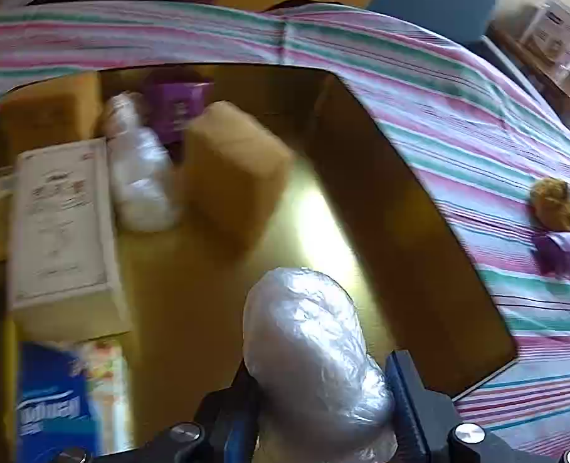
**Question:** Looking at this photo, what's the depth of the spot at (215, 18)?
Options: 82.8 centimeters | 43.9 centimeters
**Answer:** 43.9 centimeters

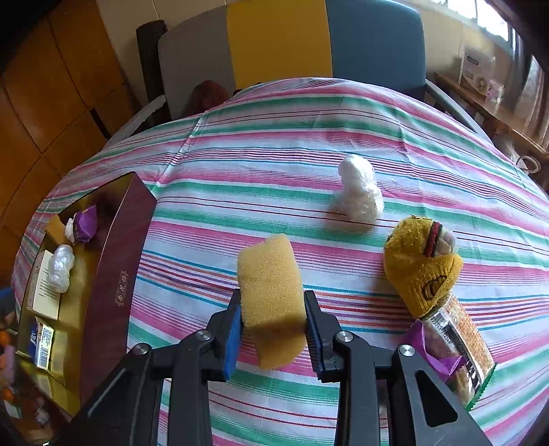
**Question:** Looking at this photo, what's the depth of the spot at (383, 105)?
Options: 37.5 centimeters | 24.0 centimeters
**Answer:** 24.0 centimeters

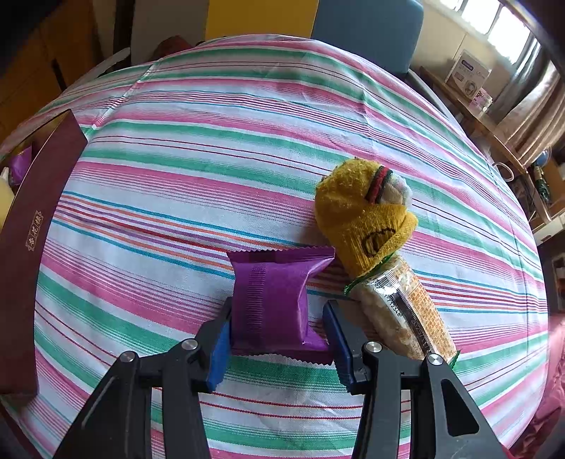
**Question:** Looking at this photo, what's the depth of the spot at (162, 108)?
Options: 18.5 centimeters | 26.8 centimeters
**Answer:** 18.5 centimeters

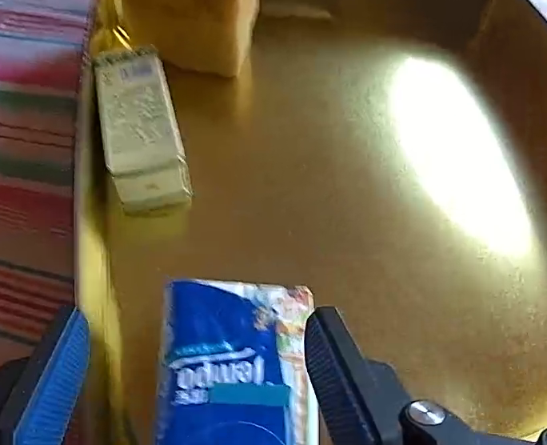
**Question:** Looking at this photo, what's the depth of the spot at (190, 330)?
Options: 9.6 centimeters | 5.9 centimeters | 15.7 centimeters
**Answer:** 15.7 centimeters

